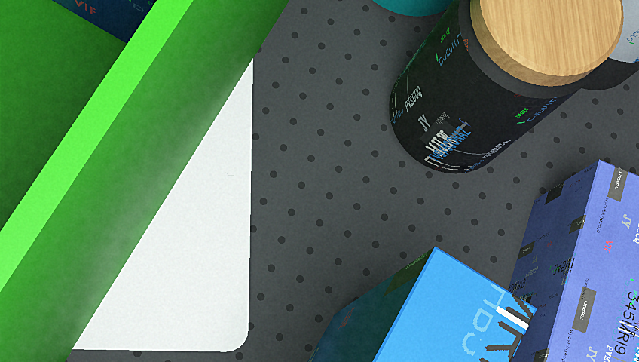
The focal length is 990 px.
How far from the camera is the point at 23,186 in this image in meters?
0.457

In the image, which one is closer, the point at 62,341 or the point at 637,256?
the point at 62,341

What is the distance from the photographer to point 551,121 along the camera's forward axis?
1.705 feet

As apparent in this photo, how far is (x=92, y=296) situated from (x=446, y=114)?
170mm

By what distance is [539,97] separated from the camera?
39.0 cm

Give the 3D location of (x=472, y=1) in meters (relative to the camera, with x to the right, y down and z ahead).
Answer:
(0.060, -0.070, 0.385)

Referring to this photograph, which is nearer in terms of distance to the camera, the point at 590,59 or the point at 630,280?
the point at 590,59

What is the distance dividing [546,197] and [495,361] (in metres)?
0.194

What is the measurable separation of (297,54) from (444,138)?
9.5 centimetres

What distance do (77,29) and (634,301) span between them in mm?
288

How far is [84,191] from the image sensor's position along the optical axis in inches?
10.43

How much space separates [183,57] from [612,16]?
0.179 meters

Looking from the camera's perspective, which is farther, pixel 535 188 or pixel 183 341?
pixel 535 188

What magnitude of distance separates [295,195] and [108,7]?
12.6 centimetres

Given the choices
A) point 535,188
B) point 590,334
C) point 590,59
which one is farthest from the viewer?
point 535,188

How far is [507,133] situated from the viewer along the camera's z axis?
1.427 ft

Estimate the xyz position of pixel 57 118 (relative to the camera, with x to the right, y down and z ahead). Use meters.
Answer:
(-0.124, -0.029, 0.469)

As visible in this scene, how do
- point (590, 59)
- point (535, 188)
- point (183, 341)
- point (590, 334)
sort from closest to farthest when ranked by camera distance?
point (590, 59) < point (590, 334) < point (183, 341) < point (535, 188)

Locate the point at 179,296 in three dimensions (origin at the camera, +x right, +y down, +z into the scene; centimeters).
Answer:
(-6.5, 5.4, 45.9)

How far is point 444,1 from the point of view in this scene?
503 mm

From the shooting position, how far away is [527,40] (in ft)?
1.226

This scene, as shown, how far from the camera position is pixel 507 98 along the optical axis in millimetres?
396

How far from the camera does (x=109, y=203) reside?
0.316 metres
